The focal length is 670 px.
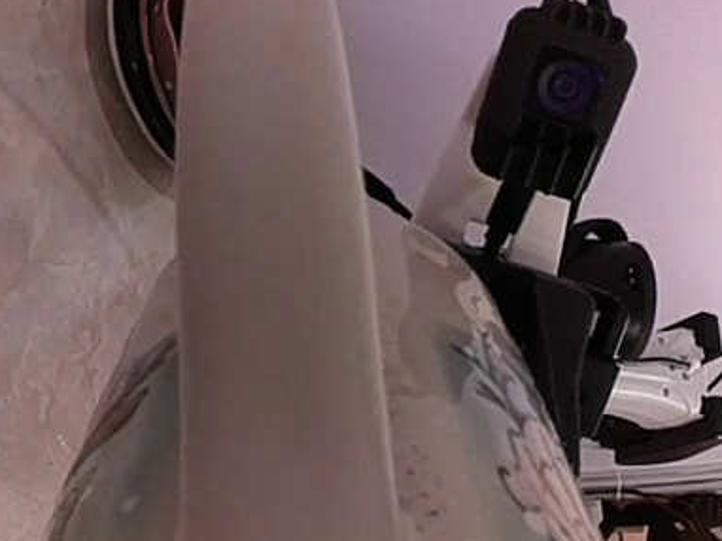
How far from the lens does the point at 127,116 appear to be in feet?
1.478

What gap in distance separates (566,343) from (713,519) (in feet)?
2.859

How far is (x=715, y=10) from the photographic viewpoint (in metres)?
0.622

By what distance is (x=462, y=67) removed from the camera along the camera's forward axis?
2.326ft

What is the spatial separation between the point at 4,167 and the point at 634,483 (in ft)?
2.869

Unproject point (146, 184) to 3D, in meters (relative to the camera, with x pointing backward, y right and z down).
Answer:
(-0.472, -0.157, -0.064)

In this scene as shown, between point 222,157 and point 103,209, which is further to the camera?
point 103,209

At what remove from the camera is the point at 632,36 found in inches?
25.84

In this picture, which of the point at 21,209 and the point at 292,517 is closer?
the point at 292,517

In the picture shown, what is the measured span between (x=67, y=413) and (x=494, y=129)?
307mm

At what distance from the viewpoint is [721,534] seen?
82.4 centimetres

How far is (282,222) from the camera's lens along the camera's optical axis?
6.3cm

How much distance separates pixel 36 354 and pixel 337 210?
33.9cm

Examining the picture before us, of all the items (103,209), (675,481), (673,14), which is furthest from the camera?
(675,481)

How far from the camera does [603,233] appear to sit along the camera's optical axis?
0.922ft

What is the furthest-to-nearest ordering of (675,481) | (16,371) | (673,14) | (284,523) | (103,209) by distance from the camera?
(675,481) > (673,14) > (103,209) > (16,371) > (284,523)

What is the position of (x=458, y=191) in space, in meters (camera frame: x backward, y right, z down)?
(-0.199, 0.029, -0.024)

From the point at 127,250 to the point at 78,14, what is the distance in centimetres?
16.7

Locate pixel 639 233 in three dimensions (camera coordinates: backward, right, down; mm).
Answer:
(-739, 327, -45)

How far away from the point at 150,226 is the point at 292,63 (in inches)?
16.80

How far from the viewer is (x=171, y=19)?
40.8 centimetres

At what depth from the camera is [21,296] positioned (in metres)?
0.339
